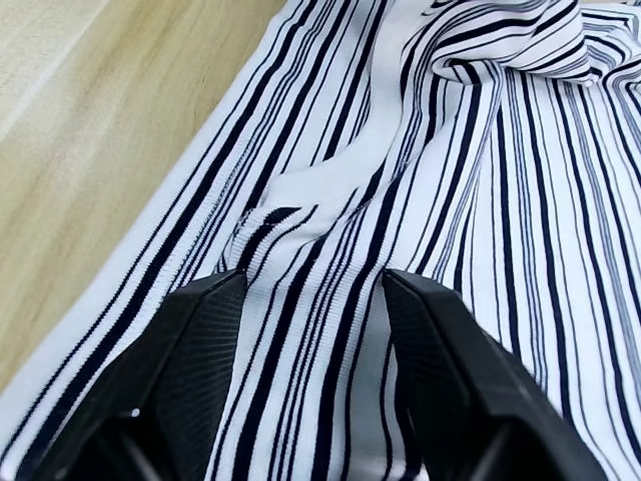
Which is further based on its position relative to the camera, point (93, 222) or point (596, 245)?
point (596, 245)

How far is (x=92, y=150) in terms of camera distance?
0.114 metres

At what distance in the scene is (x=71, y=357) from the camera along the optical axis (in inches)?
3.34

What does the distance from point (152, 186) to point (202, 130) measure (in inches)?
1.30

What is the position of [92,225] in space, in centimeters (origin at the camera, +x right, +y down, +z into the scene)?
(-7.6, -1.1, 10.2)

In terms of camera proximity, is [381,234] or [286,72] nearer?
[381,234]

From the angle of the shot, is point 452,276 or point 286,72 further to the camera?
point 286,72

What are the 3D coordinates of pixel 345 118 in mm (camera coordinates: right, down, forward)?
(12, -64, 139)

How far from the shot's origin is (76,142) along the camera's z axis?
0.376 feet

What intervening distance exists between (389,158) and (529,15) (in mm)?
94

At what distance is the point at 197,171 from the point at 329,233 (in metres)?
0.056

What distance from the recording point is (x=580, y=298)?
117 millimetres

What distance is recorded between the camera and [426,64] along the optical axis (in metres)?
0.153

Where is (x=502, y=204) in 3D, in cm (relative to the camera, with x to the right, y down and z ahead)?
(7.8, -2.3, 12.9)

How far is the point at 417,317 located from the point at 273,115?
11.0cm

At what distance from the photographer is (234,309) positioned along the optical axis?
90 mm

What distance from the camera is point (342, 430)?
0.288 ft

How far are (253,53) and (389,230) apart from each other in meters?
0.116

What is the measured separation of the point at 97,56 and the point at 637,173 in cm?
26.3

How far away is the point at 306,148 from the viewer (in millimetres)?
129

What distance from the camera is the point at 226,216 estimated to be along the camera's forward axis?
0.358 ft
